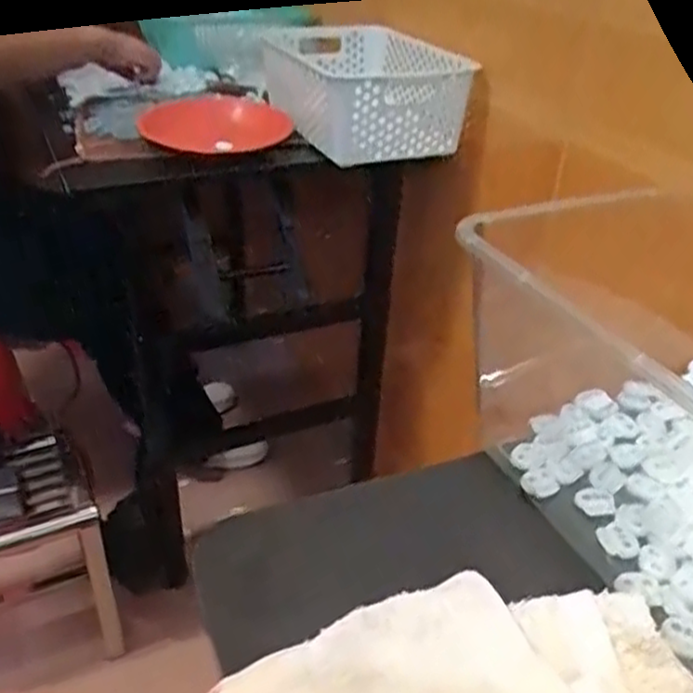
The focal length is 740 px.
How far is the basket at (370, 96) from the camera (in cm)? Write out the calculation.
Edge pixels: (264, 75), (480, 68)
Actual size ≈ 30.4 cm
Size in pixels = √((480 − 264)² + (75 − 68)²) = 216 px
Distance = focal length × actual size ÷ size in pixels = 740 × 30.4 ÷ 216 = 104.1 cm
